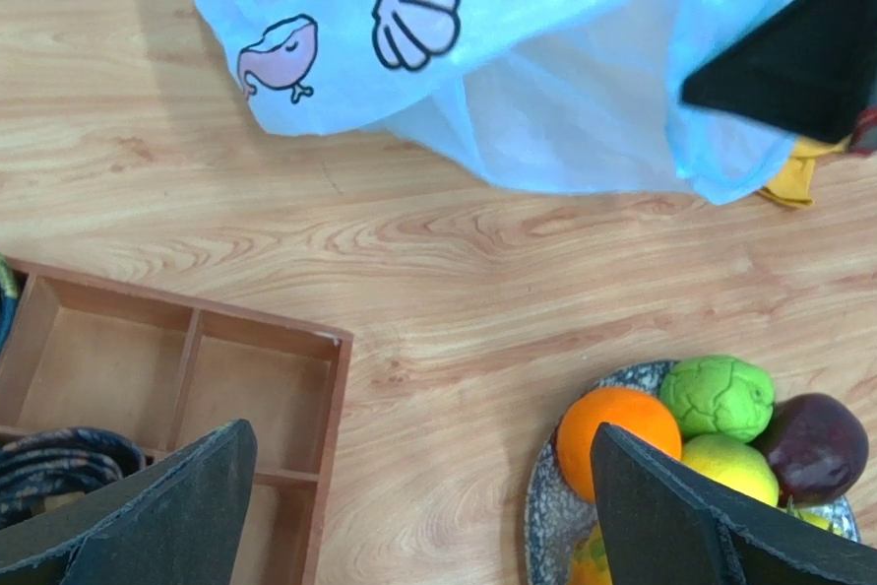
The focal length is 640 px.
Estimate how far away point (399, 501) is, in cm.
40.1
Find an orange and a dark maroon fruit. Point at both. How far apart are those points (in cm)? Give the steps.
Orange: at (633, 410), depth ~ 39.2 cm
Dark maroon fruit: at (812, 444), depth ~ 41.9 cm
Offset in the image plane ~ 13.1 cm
Depth offset = 41.9 - 39.2 = 2.7 cm
Straight-line distance = sqrt(offset in the image plane**2 + depth offset**2) = sqrt(13.1**2 + 2.7**2) = 13.4 cm
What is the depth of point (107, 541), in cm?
8.2
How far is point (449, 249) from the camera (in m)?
0.469
